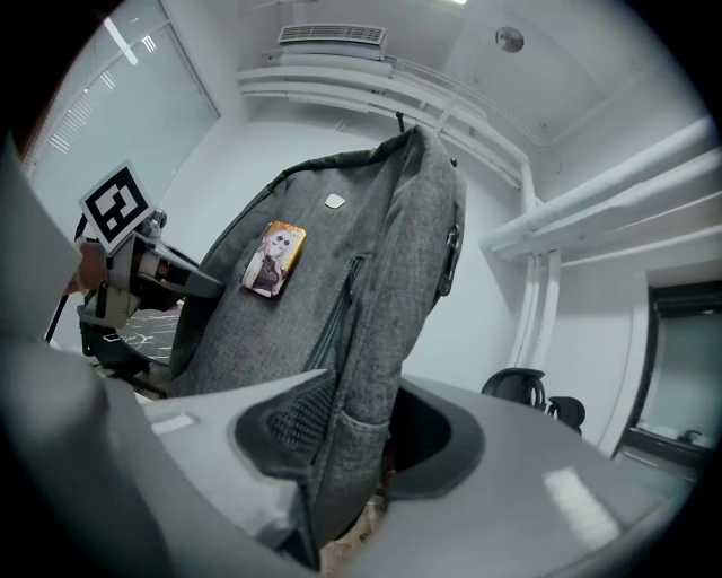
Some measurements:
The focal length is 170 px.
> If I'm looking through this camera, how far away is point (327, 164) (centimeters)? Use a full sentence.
Looking through the camera, point (327, 164) is about 21 cm away.
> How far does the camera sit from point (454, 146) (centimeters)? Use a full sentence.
The scene depth at point (454, 146) is 138 cm.
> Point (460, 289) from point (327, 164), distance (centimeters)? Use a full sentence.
The estimated distance from point (327, 164) to point (460, 289) is 136 cm.
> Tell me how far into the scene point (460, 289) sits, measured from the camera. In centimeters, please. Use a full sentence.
From the viewpoint of this photo, point (460, 289) is 125 cm away.
